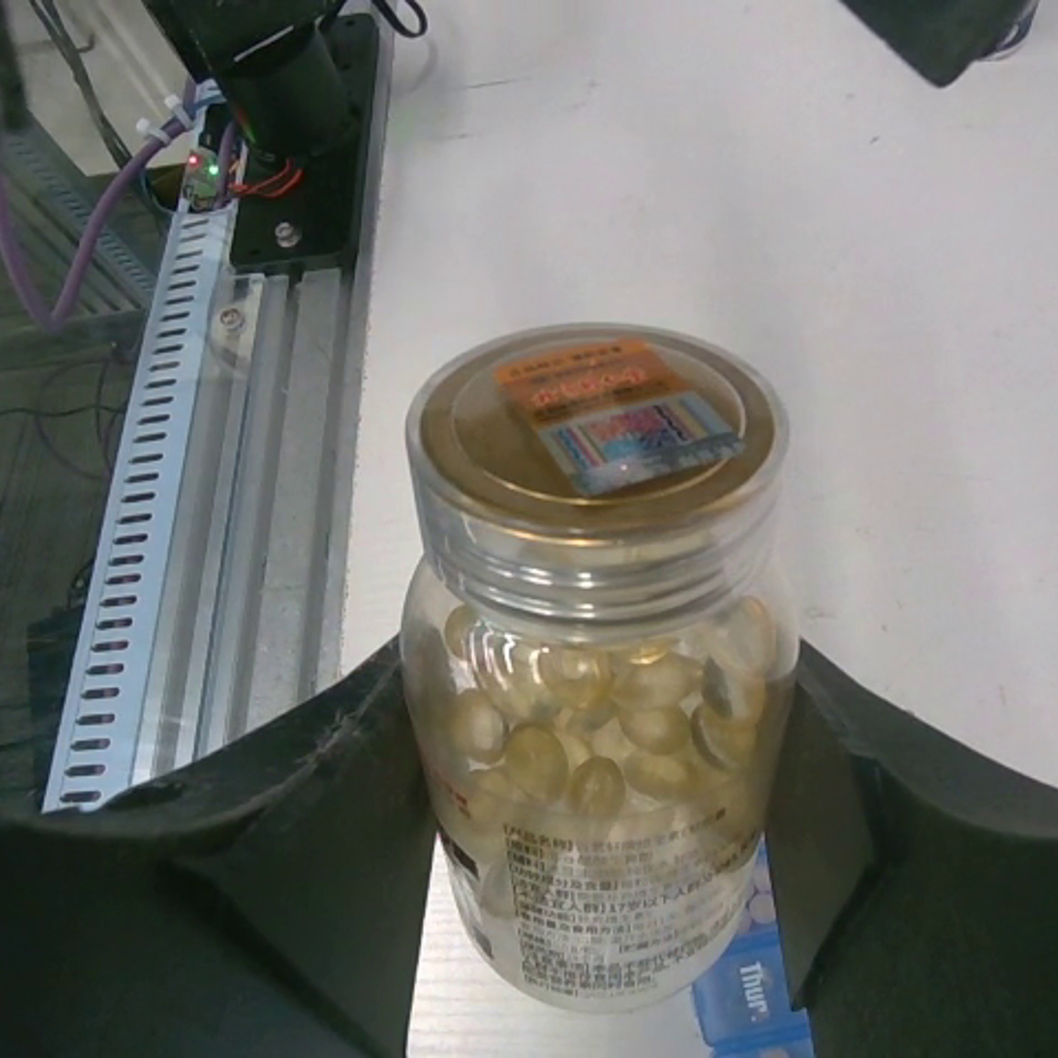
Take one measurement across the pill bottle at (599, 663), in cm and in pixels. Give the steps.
Real size ≈ 9.1 cm
Edges: (599, 325), (599, 1010)
Apparent size = 1010 − 325 = 685 px
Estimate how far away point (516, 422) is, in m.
0.085
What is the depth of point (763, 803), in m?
0.114
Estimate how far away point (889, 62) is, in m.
0.476
